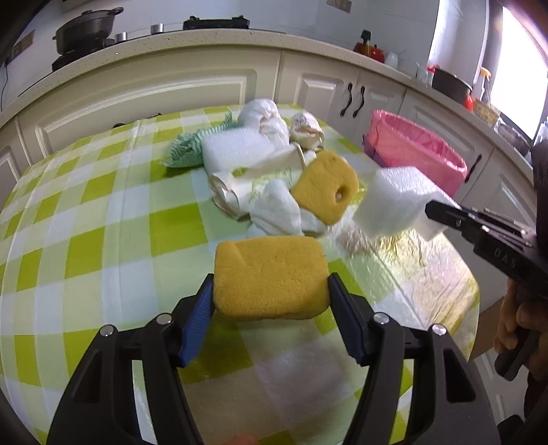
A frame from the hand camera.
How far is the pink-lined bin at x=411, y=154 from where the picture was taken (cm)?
28.3 centimetres
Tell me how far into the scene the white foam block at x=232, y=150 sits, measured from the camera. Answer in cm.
21.0 centimetres
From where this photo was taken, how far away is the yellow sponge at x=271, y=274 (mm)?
112 millimetres
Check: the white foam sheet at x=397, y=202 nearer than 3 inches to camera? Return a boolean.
false
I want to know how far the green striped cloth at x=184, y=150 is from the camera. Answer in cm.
23.3 centimetres
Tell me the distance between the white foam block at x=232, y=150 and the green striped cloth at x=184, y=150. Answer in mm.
71 millimetres
